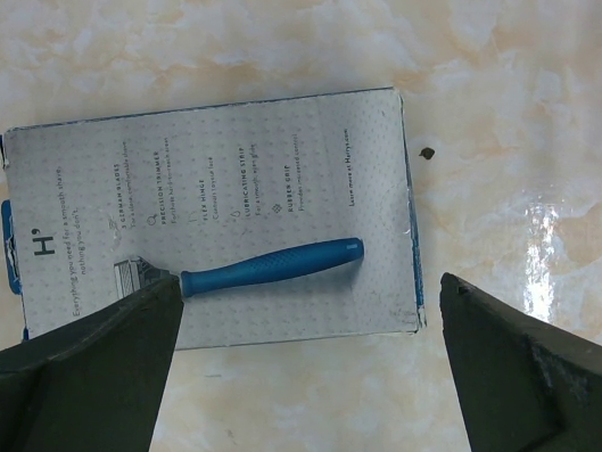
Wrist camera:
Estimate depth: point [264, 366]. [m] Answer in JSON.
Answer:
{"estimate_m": 0.243}
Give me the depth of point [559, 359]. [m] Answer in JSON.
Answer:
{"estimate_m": 0.077}
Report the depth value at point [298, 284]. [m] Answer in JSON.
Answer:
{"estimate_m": 0.206}
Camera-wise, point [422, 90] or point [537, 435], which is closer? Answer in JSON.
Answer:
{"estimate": "point [537, 435]"}
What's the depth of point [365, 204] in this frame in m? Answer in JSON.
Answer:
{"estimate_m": 0.202}
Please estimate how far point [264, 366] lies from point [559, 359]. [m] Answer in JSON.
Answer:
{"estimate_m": 0.186}
